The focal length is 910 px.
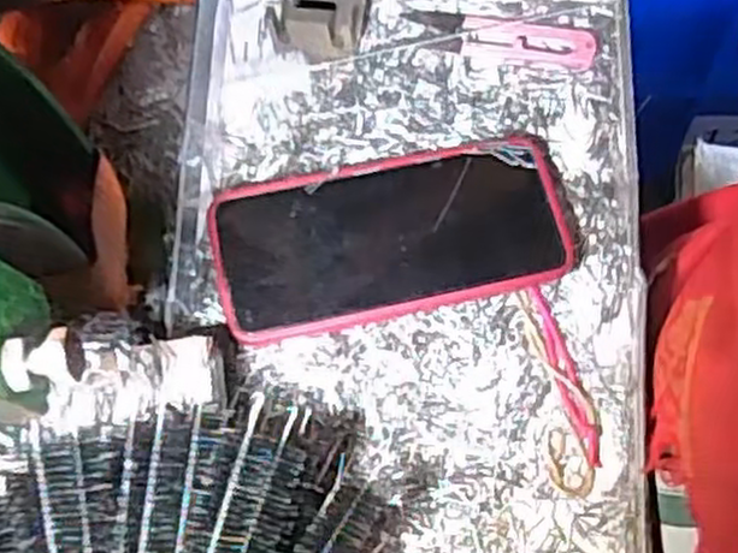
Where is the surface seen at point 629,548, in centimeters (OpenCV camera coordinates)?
(11.8, 12.4, 39.3)

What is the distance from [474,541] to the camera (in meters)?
0.40

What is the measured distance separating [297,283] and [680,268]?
18.7 centimetres

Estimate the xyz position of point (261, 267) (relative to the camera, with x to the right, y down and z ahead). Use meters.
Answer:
(-0.046, -0.004, 0.424)

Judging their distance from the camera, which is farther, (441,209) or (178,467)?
(441,209)

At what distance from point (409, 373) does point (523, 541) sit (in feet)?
0.30

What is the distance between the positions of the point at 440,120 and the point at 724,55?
1.806ft

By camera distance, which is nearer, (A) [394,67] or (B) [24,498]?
(B) [24,498]

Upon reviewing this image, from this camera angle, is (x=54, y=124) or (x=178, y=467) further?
(x=54, y=124)

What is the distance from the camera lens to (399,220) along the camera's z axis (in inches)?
16.93

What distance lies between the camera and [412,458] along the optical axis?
0.41 meters

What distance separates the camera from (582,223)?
0.45 m

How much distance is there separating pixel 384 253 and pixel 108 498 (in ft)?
0.53

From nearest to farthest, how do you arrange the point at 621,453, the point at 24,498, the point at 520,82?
the point at 24,498, the point at 621,453, the point at 520,82

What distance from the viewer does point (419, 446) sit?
16.23 inches

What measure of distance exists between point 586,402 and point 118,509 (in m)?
0.21

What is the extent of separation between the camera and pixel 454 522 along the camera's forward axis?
1.321ft

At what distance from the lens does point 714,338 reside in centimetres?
34.4

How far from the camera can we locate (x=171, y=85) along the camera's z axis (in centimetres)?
49.9

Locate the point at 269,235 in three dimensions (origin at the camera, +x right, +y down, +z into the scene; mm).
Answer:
(-44, -19, 431)

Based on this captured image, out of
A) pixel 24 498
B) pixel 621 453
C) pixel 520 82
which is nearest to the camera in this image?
pixel 24 498

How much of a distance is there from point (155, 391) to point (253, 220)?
10.1 cm

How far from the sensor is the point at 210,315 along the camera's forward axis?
0.43m
